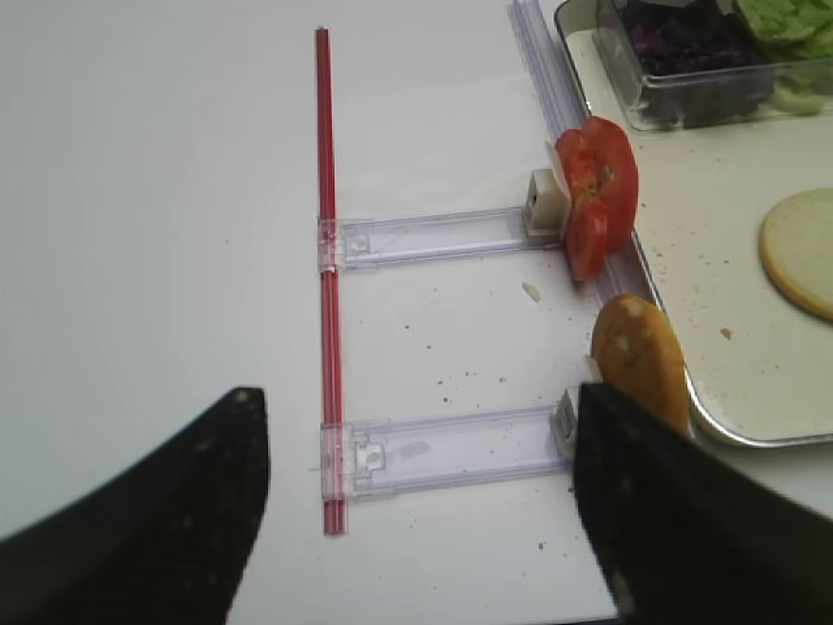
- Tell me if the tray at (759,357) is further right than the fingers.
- yes
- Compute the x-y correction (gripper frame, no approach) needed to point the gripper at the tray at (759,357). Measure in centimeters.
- It's 18.9 cm right and 9.7 cm down in the gripper's frame.
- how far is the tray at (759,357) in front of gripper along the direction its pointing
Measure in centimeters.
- 21.0 cm from the fingertips.
